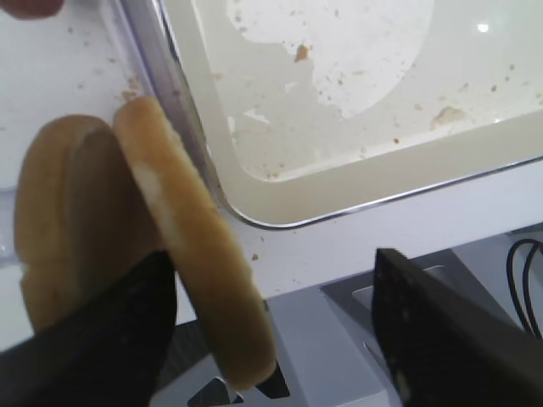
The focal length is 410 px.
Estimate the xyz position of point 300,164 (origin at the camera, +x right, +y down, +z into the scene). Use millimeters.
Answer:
(13, -9, 190)

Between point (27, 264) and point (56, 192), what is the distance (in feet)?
0.058

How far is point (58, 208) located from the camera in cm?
9.9

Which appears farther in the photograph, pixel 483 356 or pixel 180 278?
pixel 180 278

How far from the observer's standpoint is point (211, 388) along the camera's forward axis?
1.049 feet

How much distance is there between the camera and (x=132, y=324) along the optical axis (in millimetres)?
88

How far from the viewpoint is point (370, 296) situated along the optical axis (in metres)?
0.438

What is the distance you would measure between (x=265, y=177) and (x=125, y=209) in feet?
0.244

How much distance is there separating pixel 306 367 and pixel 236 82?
13.55 inches

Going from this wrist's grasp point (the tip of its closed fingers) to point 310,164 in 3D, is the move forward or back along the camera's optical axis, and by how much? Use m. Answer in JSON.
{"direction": "forward", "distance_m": 0.070}

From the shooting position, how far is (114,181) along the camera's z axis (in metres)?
0.124

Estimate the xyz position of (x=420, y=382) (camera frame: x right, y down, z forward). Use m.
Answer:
(0.031, 0.042, 0.088)

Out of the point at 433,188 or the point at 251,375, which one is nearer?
the point at 251,375

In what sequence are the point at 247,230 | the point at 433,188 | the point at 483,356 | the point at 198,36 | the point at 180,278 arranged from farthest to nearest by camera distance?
the point at 247,230 → the point at 433,188 → the point at 198,36 → the point at 180,278 → the point at 483,356

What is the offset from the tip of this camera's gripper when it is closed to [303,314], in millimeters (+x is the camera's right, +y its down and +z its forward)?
(34, 118, 345)

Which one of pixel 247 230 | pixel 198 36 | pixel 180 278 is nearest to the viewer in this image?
pixel 180 278

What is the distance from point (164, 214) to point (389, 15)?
124 millimetres

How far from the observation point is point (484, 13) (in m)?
0.172

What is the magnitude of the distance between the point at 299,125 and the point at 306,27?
4.0cm

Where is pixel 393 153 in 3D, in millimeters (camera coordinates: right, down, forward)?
(56, -14, 194)

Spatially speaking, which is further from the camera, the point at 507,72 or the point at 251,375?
the point at 507,72

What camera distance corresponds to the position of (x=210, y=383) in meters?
0.323

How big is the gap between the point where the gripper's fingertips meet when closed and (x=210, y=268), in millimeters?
30

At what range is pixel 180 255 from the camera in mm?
96

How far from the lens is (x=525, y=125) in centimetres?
19.4

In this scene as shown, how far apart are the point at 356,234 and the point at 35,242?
15.7cm

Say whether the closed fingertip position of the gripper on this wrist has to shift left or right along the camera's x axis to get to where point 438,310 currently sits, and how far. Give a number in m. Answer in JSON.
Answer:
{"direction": "right", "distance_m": 0.032}
